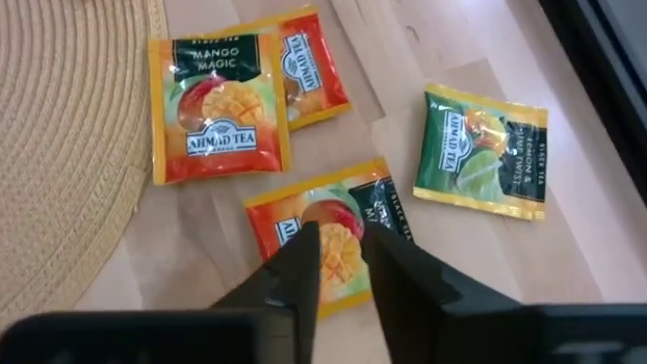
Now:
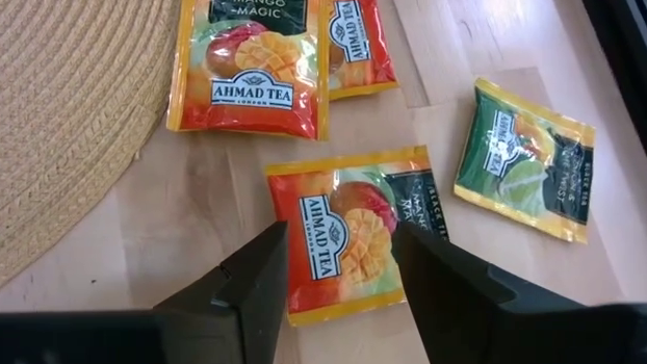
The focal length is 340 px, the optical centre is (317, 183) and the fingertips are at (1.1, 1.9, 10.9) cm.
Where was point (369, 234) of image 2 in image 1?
[339, 245]
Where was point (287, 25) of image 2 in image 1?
[243, 72]
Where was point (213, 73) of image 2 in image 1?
[186, 128]
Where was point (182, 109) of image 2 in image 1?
[165, 165]
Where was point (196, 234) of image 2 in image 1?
[194, 265]
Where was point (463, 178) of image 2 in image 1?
[421, 180]
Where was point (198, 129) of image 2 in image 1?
[180, 180]
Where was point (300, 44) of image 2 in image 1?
[256, 87]
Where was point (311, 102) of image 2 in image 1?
[273, 139]
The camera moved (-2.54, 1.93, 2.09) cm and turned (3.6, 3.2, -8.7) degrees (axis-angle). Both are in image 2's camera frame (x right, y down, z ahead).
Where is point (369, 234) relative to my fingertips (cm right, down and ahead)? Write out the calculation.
In image 1: (339, 245)
Lens distortion: small
With the camera's turn undone = (339, 245) rotated by (-3.6, -3.2, 8.7) degrees = (309, 268)
Disparity in x = 309 − 369 = -60 px
Pixels from centre = 309 − 317 = -8 px
Depth = (focal length × move right − pixels from centre × move ahead) ÷ disparity = (340 × (-2.54) − (-8) × 2.09) ÷ (-60) = (-863.6 − (-16.72)) ÷ (-60) = -846.88 ÷ (-60) = 14.1 cm
Right of the camera = (x − centre x) × depth ÷ focal length = (369 − 317) × 14.1 ÷ 340 = 2.2 cm
Down from the camera = (y − centre y) × depth ÷ focal length = (234 − 183) × 14.1 ÷ 340 = 2.1 cm
Offset = (right, down, depth) − fingertips = (2.2, 2.1, 14.1) − (1.1, 1.9, 10.9) = (1.1, 0.2, 3.2) cm
Is that point where the fingertips would close? no
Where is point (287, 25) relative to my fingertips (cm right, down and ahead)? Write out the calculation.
In image 1: (243, 72)
Lens distortion: small
With the camera's turn undone = (243, 72) rotated by (-3.6, -3.2, 8.7) degrees = (241, 83)
Disparity in y = 83 − 25 = 58 px
Pixels from centre = 83 − 183 = -100 px
Depth = (focal length × move down − pixels from centre × move ahead) ÷ disparity = (340 × 1.93 − (-100) × 2.09) ÷ 58 = (656.2 − (-209)) ÷ 58 = 865.2 ÷ 58 = 14.9 cm
Right of the camera = (x − centre x) × depth ÷ focal length = (287 − 317) × 14.9 ÷ 340 = -1.3 cm
Down from the camera = (y − centre y) × depth ÷ focal length = (25 − 183) × 14.9 ÷ 340 = -6.9 cm
Offset = (right, down, depth) − fingertips = (-1.3, -6.9, 14.9) − (1.1, 1.9, 10.9) = (-2.4, -8.8, 4.0) cm
Is that point where the fingertips would close? no
